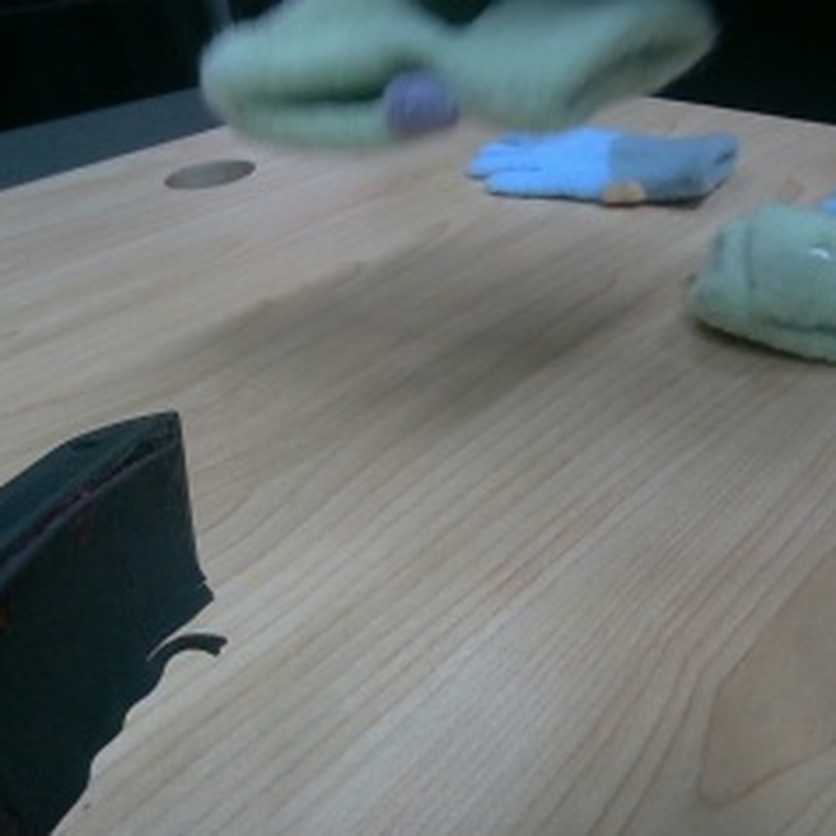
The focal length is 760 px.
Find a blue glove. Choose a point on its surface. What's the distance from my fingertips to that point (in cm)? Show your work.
Where the fingertips would meet: pixel (550, 470), depth ≈ 11.4 cm
Blue glove: pixel (585, 166), depth ≈ 36.2 cm
Ahead = object depth - fingertip depth = 36.2 - 11.4 = 24.8 cm
Right of the fingertips ≈ 3.8 cm
Down from the fingertips ≈ -12.9 cm
Straight-line distance = √(ahead² + right² + down²) = √(24.8² + 3.8² + (-12.9)²) = 28.2 cm
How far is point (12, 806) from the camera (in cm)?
6.4
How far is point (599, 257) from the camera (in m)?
0.302
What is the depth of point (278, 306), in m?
0.288
